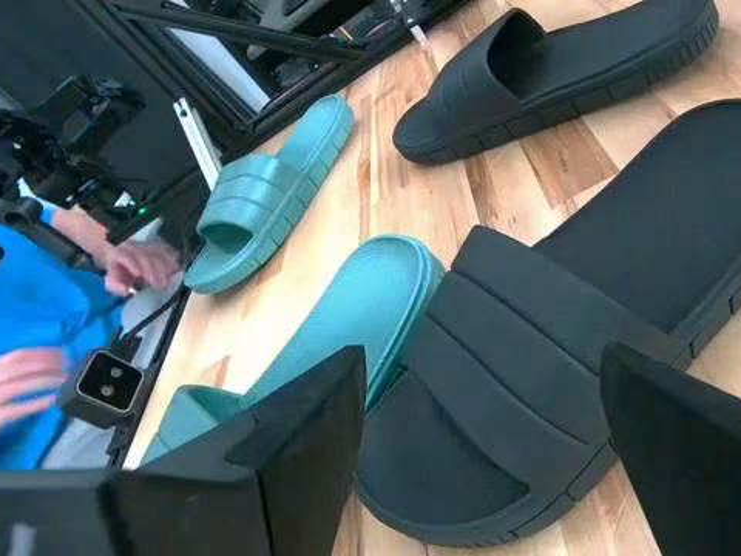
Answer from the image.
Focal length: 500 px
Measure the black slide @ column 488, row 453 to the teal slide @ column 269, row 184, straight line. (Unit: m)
0.361m.
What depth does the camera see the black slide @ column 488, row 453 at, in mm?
170mm.
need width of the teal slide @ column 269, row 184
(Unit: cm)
8.7cm.
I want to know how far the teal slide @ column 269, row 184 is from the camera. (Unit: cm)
45.2cm.
